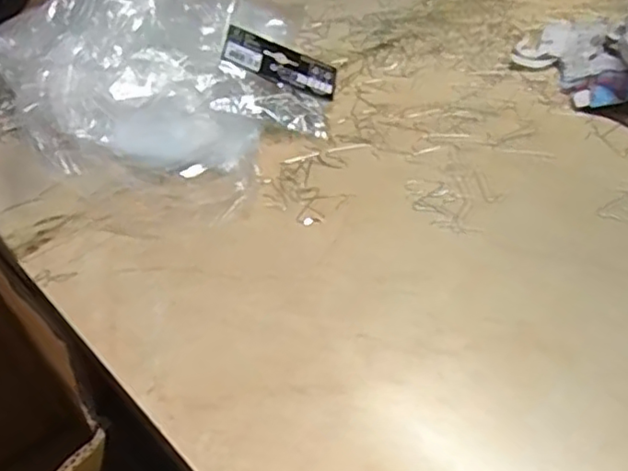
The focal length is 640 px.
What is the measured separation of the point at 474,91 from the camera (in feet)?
1.774

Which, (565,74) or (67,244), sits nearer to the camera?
(67,244)

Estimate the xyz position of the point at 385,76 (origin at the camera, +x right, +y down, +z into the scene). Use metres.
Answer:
(0.063, -0.140, 0.560)

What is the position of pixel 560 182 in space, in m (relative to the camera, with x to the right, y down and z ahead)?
(0.177, -0.038, 0.458)

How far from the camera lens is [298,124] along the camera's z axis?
500 mm

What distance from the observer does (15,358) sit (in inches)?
33.28

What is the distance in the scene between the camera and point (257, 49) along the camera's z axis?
53.1 centimetres

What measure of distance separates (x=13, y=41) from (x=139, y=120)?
13.4 centimetres

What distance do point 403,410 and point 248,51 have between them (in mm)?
323

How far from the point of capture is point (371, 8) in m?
0.647

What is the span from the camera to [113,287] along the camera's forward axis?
1.342 feet

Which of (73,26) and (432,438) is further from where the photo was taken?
(73,26)

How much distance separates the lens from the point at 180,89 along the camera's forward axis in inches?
20.00

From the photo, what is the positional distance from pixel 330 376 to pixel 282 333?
0.040 meters

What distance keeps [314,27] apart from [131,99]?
0.210 metres

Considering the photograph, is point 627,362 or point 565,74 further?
point 565,74

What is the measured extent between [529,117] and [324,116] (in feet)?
0.543

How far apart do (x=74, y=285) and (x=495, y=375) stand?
26.6 centimetres

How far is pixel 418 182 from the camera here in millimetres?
462

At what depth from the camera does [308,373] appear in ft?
1.171

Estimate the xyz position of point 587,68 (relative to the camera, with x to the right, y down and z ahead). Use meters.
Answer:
(0.231, -0.141, 0.538)

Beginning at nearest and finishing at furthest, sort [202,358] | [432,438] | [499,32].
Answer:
1. [432,438]
2. [202,358]
3. [499,32]

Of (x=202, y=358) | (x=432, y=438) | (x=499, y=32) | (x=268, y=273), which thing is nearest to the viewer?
(x=432, y=438)
